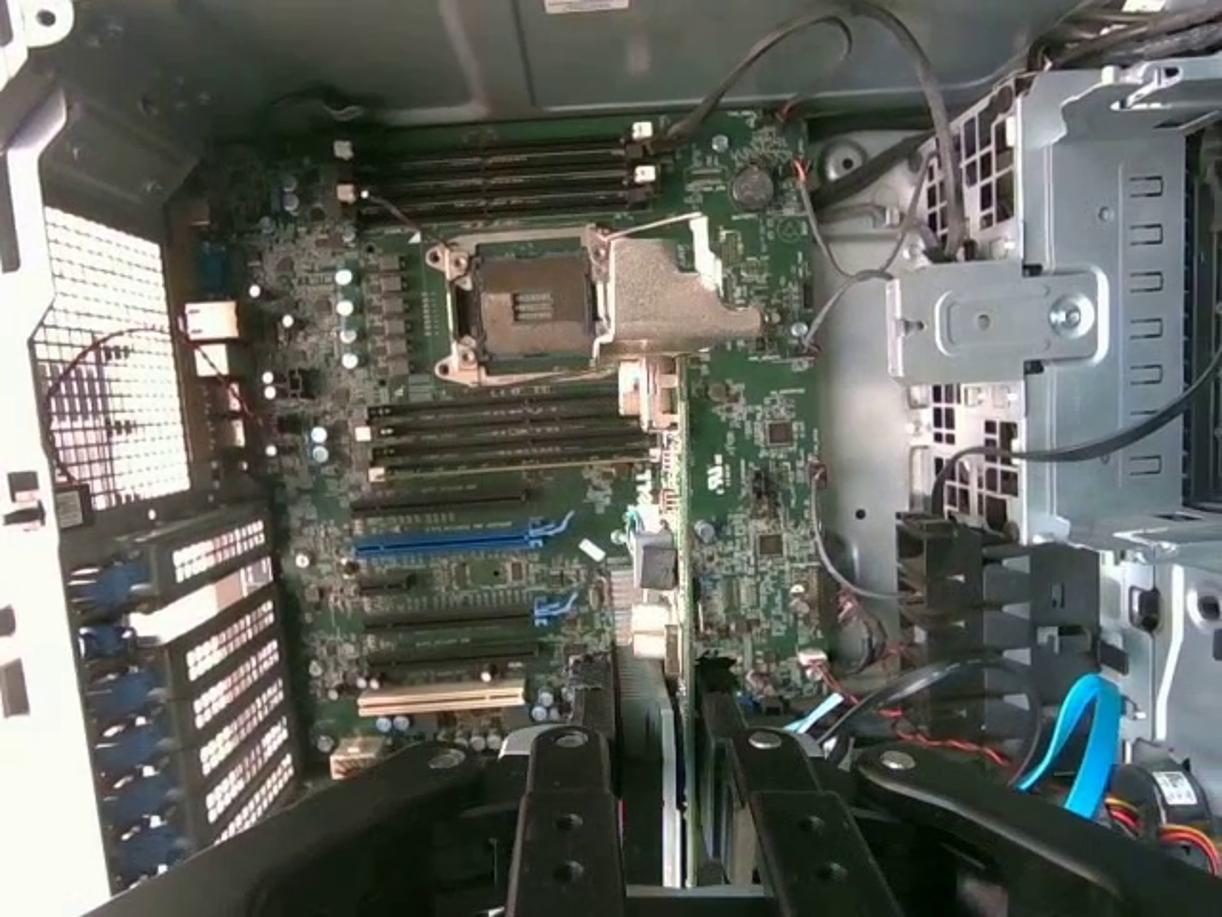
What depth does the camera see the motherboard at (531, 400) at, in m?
approx. 0.382 m
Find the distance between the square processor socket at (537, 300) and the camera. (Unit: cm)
approx. 37.8 cm
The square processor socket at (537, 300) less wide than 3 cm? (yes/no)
no
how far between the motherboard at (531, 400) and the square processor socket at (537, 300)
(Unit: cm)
approx. 5.0 cm
